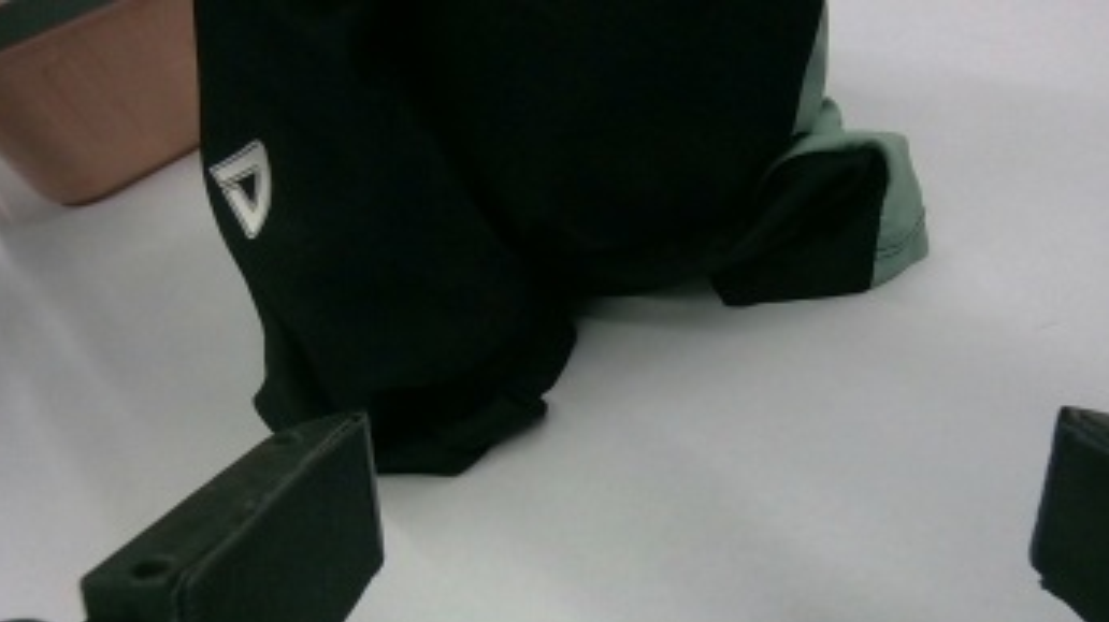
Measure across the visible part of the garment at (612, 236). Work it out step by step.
Real span ≈ 19.1 cm
Endpoints: (224, 236), (926, 236)
Apparent span = 926 - 224 = 702 px
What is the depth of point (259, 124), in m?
0.154
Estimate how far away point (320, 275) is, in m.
0.167
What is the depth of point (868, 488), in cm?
17.0
